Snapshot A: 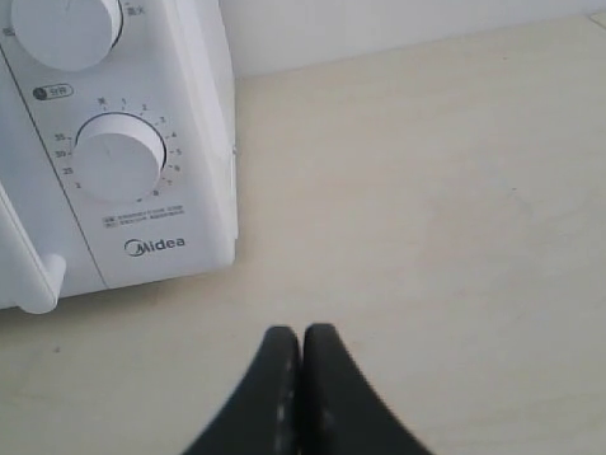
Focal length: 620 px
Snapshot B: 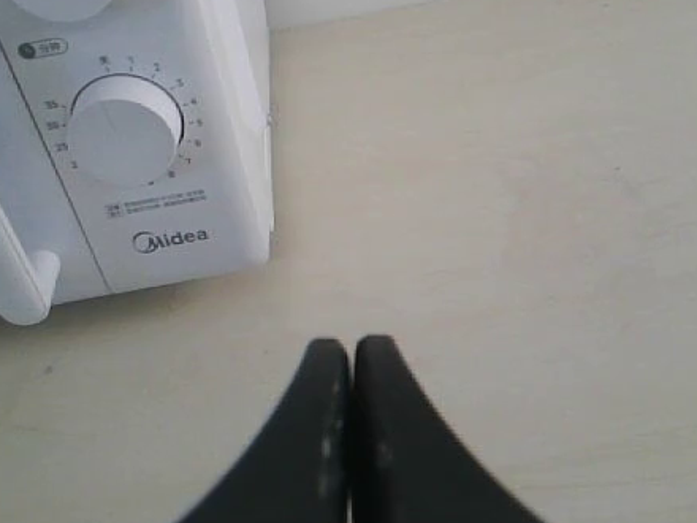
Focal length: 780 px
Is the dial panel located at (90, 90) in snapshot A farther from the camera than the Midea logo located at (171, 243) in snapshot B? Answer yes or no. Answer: No
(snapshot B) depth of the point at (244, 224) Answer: 37.7 cm
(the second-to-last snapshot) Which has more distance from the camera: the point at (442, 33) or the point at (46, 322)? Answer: The point at (442, 33)
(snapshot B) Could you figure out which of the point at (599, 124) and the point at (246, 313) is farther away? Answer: The point at (599, 124)
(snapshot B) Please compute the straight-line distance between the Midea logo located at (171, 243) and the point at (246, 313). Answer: 5.3 cm
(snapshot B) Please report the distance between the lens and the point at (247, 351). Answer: 37.7 cm
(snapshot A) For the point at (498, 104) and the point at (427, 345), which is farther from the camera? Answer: The point at (498, 104)
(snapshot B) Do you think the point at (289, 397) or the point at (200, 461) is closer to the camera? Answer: The point at (289, 397)
